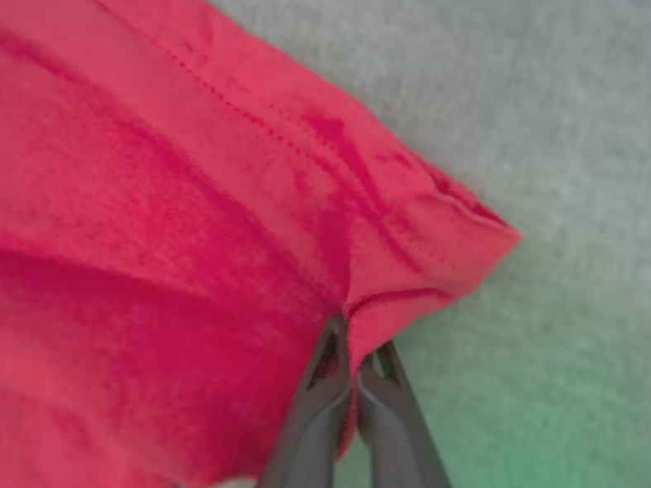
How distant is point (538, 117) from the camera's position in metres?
0.106

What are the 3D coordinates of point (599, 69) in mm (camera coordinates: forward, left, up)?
(106, -73, 47)

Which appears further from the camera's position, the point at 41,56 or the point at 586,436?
the point at 41,56

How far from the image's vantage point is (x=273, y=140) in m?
0.111

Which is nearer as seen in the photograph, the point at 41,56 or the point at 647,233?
the point at 647,233

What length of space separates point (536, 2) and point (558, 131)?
1.45 inches

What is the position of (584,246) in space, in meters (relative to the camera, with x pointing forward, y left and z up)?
(0.102, -0.066, -0.001)

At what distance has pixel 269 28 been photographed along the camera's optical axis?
11.7 cm

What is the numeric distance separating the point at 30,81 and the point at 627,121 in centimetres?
17.1

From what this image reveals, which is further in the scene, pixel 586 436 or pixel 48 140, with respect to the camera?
pixel 48 140

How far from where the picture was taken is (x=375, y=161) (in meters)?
0.098

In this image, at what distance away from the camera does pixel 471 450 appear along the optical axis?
0.333ft

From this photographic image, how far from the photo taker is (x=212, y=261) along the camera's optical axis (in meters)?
0.110

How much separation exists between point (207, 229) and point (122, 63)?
0.052 metres

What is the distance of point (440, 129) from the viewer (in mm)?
109

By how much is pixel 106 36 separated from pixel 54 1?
0.080 feet

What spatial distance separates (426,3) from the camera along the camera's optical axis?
11.2 centimetres

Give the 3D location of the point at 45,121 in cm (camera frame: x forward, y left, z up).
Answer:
(12.2, 8.2, 3.6)

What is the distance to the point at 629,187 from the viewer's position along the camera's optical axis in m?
0.102

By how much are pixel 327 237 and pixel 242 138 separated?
0.036 metres

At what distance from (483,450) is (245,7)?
137mm
